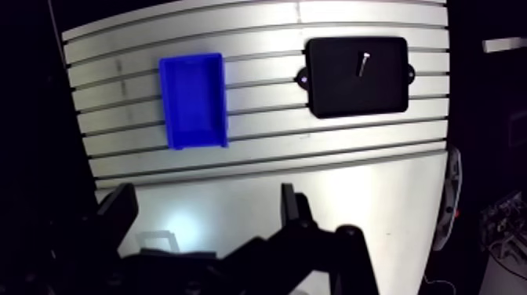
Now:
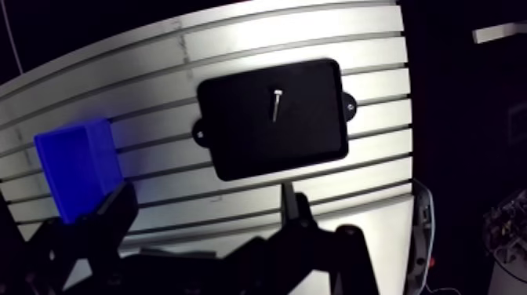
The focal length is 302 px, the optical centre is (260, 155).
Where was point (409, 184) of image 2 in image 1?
[444, 142]
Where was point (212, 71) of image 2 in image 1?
[317, 33]
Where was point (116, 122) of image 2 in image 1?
[229, 62]
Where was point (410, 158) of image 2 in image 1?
[446, 121]
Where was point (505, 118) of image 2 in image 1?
[506, 123]
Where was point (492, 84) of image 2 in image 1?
[497, 90]
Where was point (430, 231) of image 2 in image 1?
[458, 184]
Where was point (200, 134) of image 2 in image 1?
[304, 79]
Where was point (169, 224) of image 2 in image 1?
[259, 157]
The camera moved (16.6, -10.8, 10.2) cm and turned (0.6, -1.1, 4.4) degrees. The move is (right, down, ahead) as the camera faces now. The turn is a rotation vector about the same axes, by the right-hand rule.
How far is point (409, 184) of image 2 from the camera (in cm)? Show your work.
Same point in image 1: (444, 142)
Lens distortion: too large to triangulate
Depth by eye ~ 48.5 cm
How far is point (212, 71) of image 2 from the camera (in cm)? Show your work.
Same point in image 1: (317, 33)
Lens distortion: too large to triangulate
Depth by eye ~ 40.7 cm
